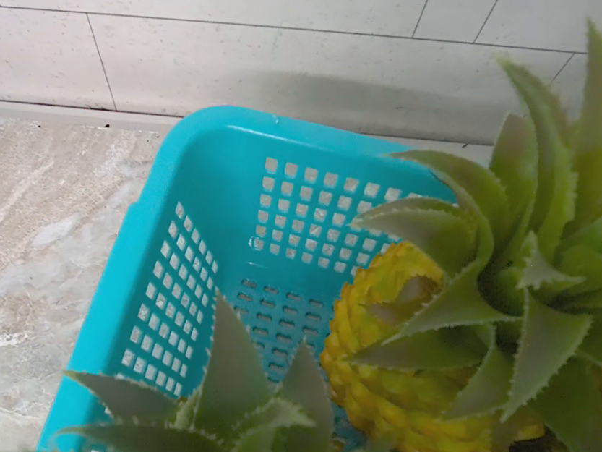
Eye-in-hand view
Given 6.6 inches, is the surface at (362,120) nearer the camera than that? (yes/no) No.
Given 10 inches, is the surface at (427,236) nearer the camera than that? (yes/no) Yes.
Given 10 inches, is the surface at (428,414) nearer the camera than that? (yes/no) Yes.
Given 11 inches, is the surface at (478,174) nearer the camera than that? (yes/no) Yes.
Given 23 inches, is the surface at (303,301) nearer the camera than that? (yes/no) Yes.
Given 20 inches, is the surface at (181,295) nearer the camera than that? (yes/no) Yes.
